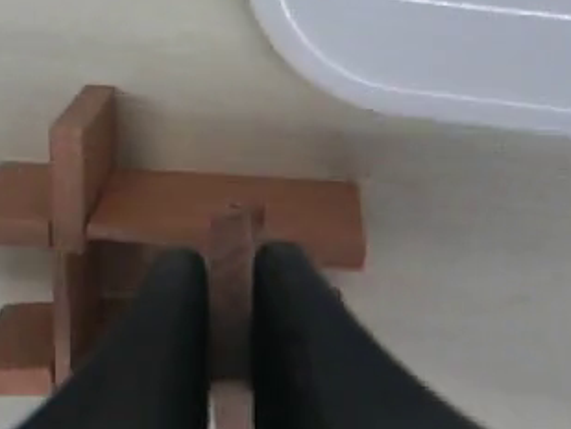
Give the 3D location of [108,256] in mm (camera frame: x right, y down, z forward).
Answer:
(-36, 9, 187)

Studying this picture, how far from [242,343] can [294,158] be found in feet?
0.236

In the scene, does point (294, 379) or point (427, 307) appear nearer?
point (294, 379)

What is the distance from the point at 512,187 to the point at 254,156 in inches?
1.96

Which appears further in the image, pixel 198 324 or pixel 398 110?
pixel 398 110

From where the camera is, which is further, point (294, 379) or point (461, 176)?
point (461, 176)

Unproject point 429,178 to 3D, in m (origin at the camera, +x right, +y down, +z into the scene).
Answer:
(0.028, -0.007, 0.181)

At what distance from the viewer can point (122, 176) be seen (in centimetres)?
17.9

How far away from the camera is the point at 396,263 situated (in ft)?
0.623

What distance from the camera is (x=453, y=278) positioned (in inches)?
7.52

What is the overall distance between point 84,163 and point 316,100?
0.047m

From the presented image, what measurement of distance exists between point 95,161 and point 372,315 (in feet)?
0.222

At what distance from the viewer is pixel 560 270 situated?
7.46 inches

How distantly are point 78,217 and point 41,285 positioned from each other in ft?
0.132

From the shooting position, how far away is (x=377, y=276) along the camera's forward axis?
19.1cm

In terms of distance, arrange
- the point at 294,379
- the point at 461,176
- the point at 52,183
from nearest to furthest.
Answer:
the point at 294,379 < the point at 52,183 < the point at 461,176

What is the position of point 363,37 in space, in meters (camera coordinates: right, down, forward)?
(0.014, -0.032, 0.165)

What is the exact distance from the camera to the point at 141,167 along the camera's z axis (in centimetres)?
18.2

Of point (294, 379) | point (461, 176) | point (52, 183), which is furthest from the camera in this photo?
point (461, 176)

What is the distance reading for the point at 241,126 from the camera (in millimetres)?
178

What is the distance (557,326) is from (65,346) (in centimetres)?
9.8

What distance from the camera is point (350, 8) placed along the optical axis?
163 millimetres

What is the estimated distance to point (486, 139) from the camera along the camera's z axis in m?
0.177
